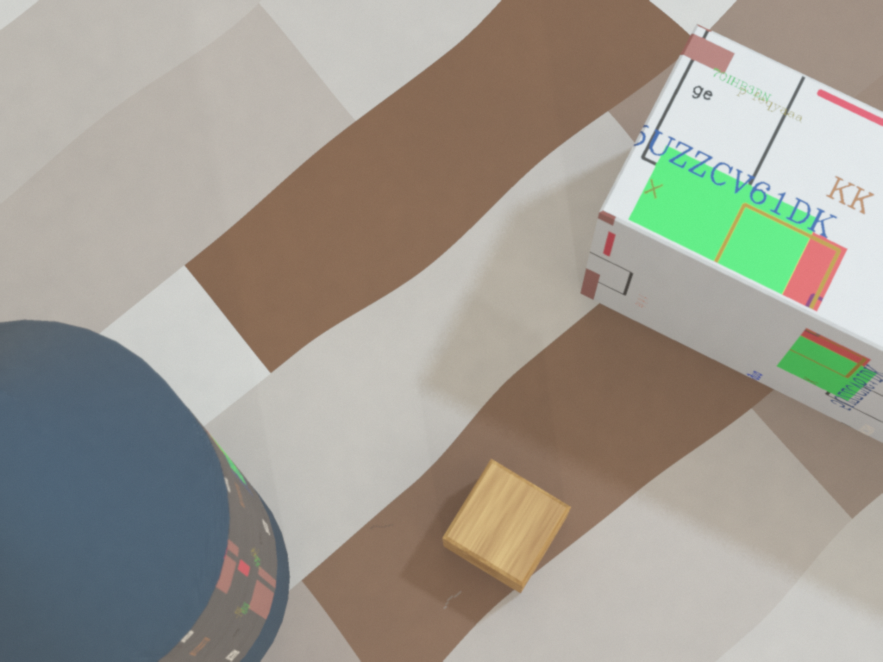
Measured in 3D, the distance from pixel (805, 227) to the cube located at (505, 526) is 12.2 cm.
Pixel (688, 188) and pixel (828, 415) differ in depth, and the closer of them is pixel (688, 188).
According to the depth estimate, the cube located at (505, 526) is 56.8 cm from the camera.
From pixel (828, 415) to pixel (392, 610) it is 14.0 cm.
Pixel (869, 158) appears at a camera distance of 51.8 cm.
